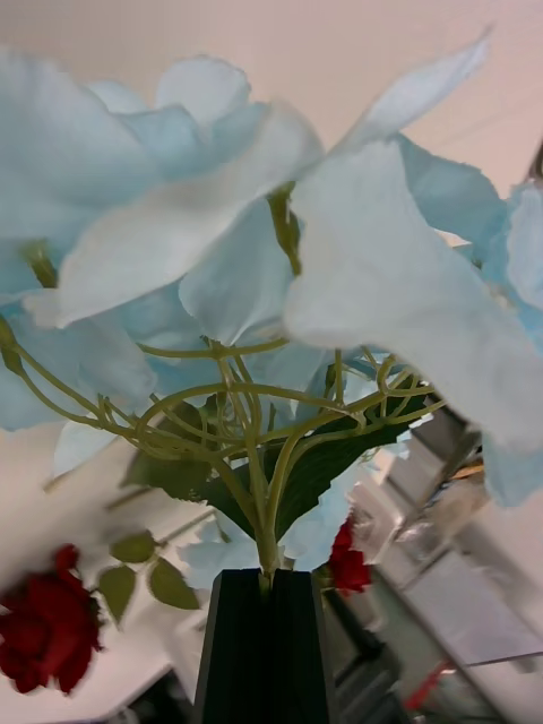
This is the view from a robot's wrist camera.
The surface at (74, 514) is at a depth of 32.0 centimetres.
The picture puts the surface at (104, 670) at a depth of 60.8 centimetres.
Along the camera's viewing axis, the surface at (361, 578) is 74.5 centimetres out.
